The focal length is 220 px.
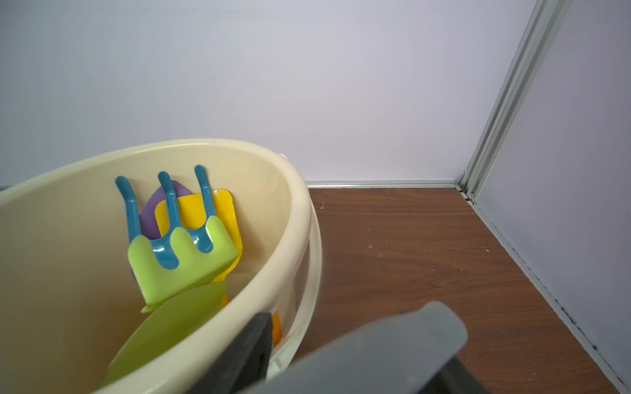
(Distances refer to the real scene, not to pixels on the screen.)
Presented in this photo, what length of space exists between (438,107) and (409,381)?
0.483 m

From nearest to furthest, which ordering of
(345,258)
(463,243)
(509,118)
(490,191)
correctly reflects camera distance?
(345,258) < (463,243) < (509,118) < (490,191)

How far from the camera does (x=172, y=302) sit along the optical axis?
0.150 metres

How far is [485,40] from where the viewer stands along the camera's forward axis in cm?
38.6

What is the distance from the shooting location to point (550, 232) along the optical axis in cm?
35.2

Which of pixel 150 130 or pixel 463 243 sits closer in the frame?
pixel 463 243

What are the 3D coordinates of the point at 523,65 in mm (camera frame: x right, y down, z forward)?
(353, -221, 394)

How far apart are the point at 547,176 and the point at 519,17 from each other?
0.839 feet

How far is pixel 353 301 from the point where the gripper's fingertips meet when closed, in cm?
22.3

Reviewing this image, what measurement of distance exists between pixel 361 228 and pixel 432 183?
0.243 m

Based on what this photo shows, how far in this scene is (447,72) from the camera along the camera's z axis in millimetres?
411

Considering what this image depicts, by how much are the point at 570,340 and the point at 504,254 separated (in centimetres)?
12.6

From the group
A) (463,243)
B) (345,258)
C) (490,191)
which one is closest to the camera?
(345,258)

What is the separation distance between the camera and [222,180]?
22.4 cm

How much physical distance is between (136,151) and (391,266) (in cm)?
34.2

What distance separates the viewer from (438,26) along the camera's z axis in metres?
0.372

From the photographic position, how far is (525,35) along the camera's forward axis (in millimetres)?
383

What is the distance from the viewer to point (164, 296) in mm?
150

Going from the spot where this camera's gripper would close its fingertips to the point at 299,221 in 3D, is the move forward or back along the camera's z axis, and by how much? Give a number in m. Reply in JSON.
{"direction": "forward", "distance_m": 0.044}

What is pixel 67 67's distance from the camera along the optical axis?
1.220ft

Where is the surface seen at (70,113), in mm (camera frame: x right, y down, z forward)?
(-476, -146, 411)

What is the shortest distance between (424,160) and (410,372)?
502 millimetres

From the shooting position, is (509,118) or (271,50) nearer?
(271,50)

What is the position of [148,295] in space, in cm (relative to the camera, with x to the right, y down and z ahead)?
(-11.8, 6.1, 14.7)

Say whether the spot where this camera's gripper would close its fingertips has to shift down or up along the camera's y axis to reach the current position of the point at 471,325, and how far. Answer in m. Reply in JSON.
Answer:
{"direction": "down", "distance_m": 0.102}

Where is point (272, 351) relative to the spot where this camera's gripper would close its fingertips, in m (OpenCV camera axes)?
(-0.027, 0.021, 0.014)
